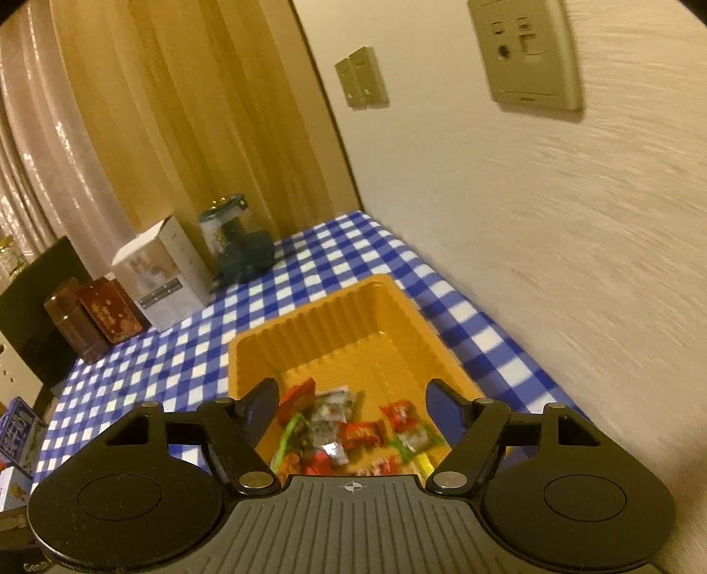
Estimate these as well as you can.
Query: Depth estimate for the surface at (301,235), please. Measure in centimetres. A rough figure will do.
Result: 74 centimetres.
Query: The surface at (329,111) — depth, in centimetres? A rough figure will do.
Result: 62 centimetres.
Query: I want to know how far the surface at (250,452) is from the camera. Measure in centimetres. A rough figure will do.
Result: 7 centimetres.
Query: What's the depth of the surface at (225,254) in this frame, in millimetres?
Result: 609 millimetres.
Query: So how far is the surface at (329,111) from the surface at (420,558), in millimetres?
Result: 742 millimetres.
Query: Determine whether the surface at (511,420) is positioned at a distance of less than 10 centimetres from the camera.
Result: Yes.
